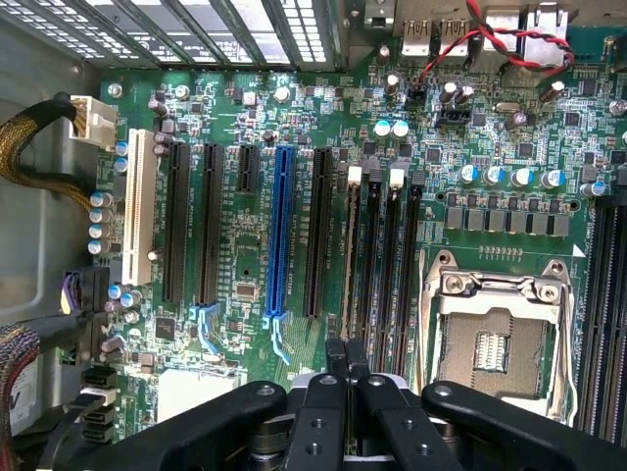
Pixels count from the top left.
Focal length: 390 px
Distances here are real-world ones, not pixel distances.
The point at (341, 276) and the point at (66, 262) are 0.156 meters apart.
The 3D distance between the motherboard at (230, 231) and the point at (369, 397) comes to 0.140 meters.
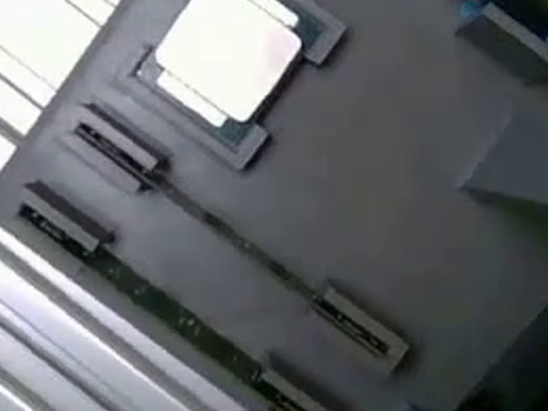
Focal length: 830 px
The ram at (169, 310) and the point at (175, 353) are 0.024 meters apart.
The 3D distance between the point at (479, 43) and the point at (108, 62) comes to 0.136 meters.
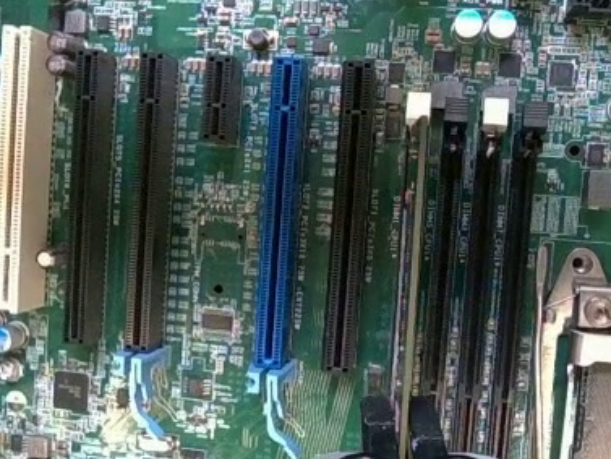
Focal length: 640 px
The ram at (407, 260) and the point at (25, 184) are 0.117 meters apart.
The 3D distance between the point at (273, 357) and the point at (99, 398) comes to 0.063 meters.
